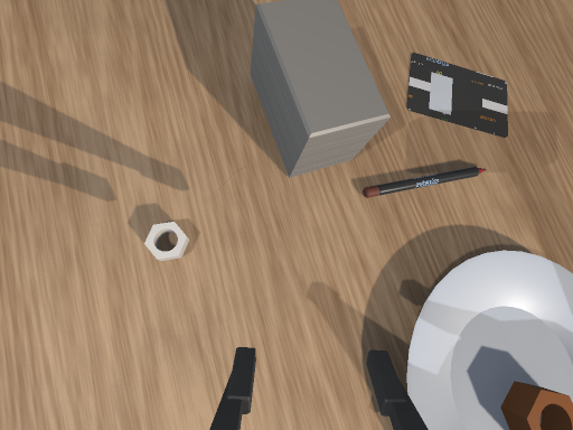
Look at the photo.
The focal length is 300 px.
- Distance of the card at <458, 95> from the lens? No need to be exact. Write numbers in words.
- twenty-four centimetres
- How far off is the plate at <490, 339> from whoever took this picture? No need to be exact. Write numbers in words.
- nineteen centimetres
- How far back from the lens is the nut at <159, 233>? No need to be exact. Write numbers in words.
- seventeen centimetres
- Estimate how far the plate at <490, 339> lies from the pen at <421, 181> in the physical scene. No need to be exact. Write numbers in words.
- eleven centimetres
